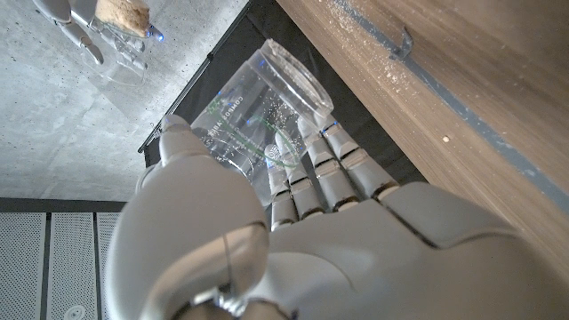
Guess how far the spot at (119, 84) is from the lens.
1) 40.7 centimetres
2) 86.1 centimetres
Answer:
2) 86.1 centimetres
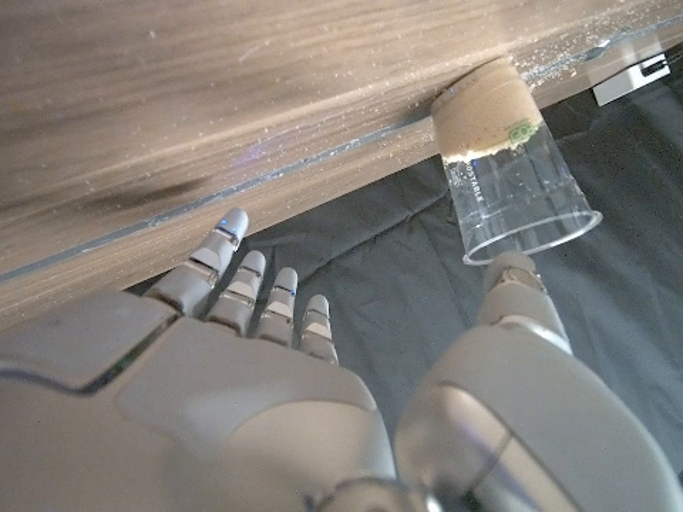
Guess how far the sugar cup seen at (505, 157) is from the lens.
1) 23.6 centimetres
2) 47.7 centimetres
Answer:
1) 23.6 centimetres
